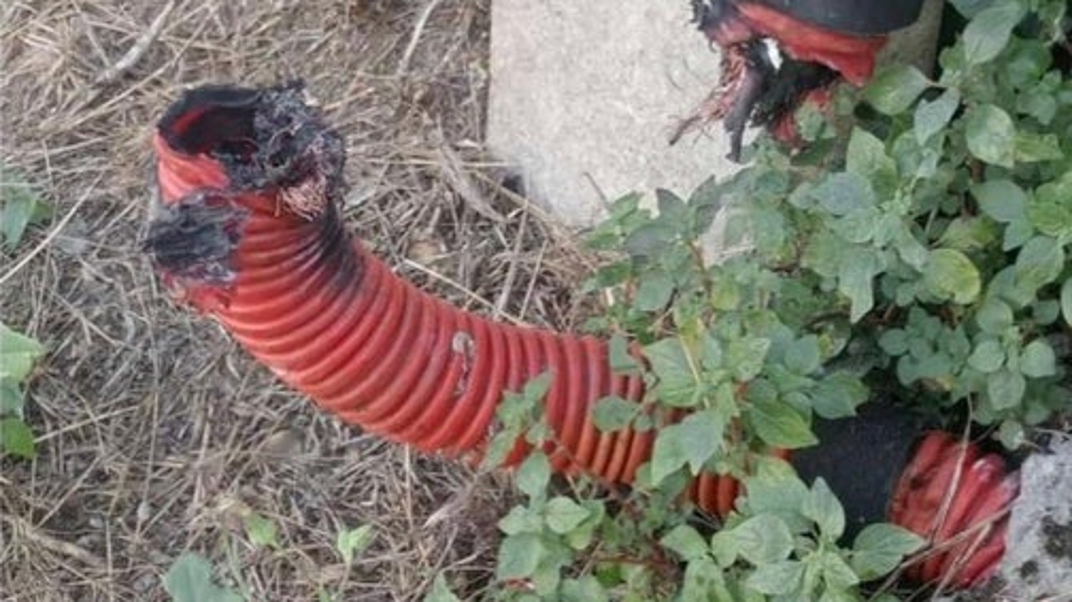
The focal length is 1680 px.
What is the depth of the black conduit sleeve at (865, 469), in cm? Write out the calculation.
Edges: (829, 490), (915, 417)
Actual size ≈ 14.1 cm
Size in the image = sqrt((915 - 829)^2 + (490 - 417)^2) = 113 px
Distance from the camera = focal length * actual size / size in the image = 1680 * 14.1 / 113 = 209.6 cm
